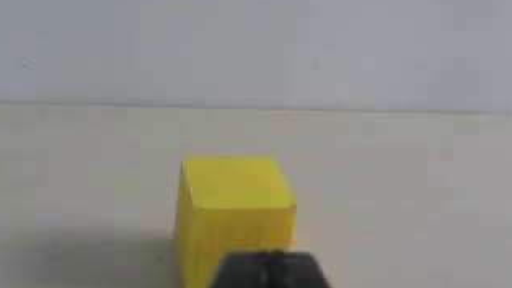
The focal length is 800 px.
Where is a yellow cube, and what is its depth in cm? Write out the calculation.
Location: (235, 204)
Opposite edges: (176, 226), (294, 226)
Size in pixels = 294 - 176 = 118 px
Actual size ≈ 7.1 cm
Distance = focal length · actual size / size in pixels = 800 · 7.1 / 118 = 48.1 cm
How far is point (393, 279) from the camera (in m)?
0.493
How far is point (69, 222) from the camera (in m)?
0.524
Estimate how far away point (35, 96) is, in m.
0.656
